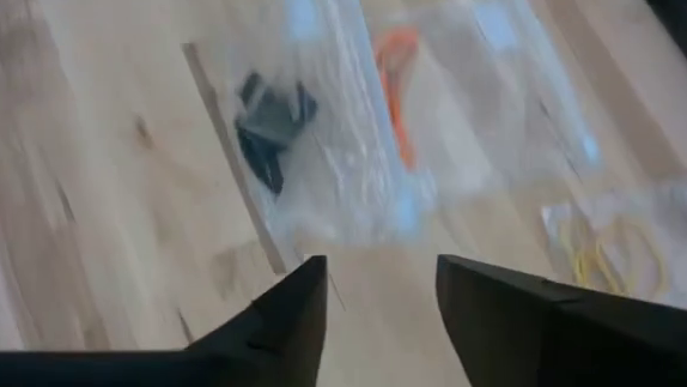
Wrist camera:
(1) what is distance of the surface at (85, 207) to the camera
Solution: 27.8 cm
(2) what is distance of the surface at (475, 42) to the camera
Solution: 30.7 cm
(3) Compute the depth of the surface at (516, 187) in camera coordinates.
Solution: 28.1 cm
